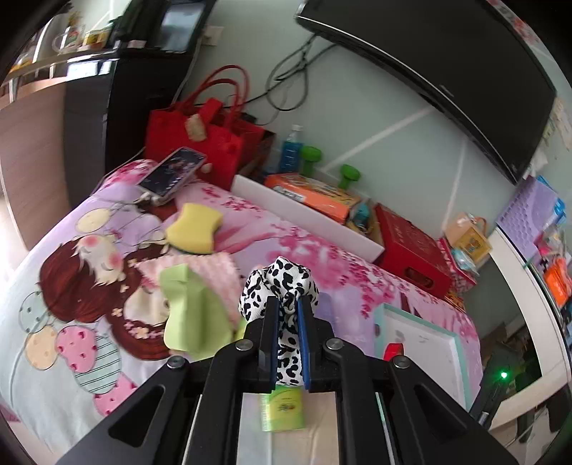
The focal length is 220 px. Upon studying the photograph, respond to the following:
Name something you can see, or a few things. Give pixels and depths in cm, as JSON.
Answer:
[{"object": "orange box", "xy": [315, 195], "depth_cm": 52.7}, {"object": "green packet", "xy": [284, 408], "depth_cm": 19.9}]

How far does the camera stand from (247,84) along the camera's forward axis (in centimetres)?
44.3

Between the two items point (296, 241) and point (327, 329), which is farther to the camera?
point (296, 241)

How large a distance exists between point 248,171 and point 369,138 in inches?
16.74

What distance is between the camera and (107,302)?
20.9cm

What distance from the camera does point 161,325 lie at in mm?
231

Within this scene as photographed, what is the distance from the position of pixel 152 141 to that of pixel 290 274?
57.2 centimetres

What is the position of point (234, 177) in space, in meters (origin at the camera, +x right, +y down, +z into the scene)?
(-0.120, -0.163, 0.495)

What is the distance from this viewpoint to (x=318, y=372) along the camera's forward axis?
0.221 ft

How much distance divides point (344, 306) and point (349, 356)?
0.332 meters

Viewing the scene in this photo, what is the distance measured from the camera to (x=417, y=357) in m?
0.349

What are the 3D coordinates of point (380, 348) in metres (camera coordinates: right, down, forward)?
(0.164, 0.175, 0.322)

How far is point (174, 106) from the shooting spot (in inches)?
18.05

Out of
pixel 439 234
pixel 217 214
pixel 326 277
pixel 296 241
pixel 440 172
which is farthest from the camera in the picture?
pixel 439 234

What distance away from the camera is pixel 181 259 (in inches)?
11.33

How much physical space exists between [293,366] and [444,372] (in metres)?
0.471

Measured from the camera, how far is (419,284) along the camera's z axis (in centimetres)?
61.7

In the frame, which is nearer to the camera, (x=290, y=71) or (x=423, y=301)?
(x=423, y=301)
